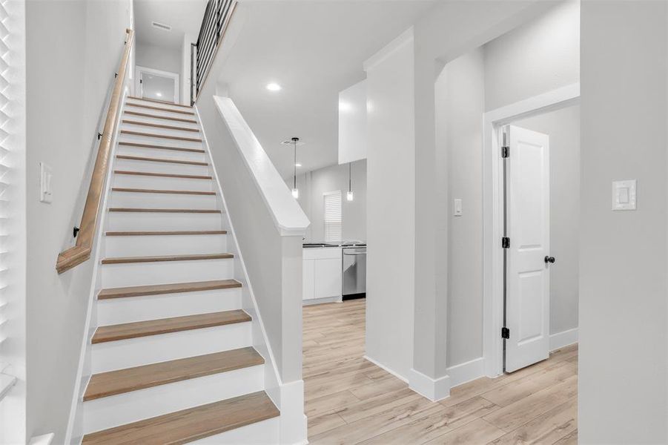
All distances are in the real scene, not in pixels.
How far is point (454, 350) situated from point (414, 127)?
1.65 m

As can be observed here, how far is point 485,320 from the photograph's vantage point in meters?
2.67

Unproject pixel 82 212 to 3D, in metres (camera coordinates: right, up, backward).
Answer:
(-1.22, 0.05, -1.67)

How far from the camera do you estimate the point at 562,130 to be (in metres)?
3.34

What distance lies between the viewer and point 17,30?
0.89 m

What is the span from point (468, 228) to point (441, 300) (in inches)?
24.4

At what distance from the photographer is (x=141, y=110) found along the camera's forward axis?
4691mm

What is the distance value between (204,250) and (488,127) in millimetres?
2447

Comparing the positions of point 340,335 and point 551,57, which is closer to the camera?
point 551,57

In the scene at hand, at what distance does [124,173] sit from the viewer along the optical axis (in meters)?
3.07

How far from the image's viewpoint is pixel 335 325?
406 cm

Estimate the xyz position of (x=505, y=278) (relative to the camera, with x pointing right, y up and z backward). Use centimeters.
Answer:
(138, -45, -276)

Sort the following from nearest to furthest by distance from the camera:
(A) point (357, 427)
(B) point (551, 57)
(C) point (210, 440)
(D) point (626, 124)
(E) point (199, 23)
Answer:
(D) point (626, 124) → (C) point (210, 440) → (A) point (357, 427) → (B) point (551, 57) → (E) point (199, 23)

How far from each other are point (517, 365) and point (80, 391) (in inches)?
115

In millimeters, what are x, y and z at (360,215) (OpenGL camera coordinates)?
(563, 149, -7219)

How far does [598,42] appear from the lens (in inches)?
54.5

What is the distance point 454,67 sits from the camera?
98.5 inches

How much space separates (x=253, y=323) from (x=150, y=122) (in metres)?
3.56

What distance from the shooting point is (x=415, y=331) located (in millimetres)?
2416

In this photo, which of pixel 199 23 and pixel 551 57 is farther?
pixel 199 23

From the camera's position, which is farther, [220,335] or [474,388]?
[474,388]

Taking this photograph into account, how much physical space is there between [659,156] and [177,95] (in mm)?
8145

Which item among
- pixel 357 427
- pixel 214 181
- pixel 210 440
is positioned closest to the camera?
pixel 210 440
